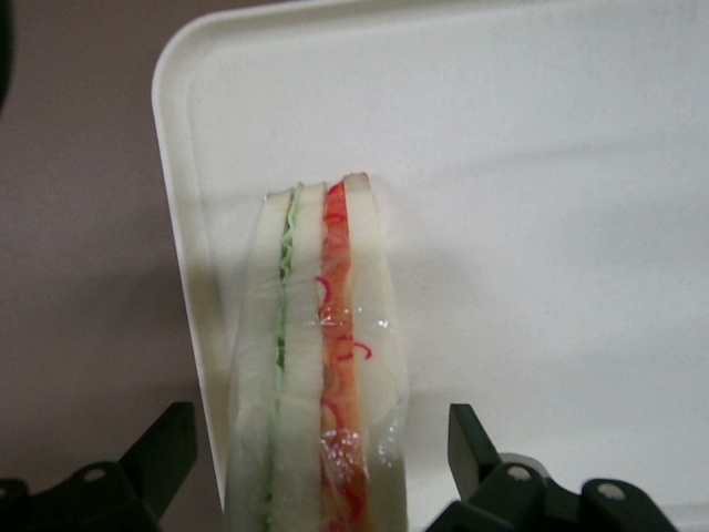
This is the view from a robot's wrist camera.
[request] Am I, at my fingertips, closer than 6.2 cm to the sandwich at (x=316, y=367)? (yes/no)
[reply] Yes
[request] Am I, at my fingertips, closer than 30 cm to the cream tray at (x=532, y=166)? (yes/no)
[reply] Yes
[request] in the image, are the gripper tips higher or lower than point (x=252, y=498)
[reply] Higher
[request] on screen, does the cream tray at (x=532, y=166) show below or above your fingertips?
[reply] Above
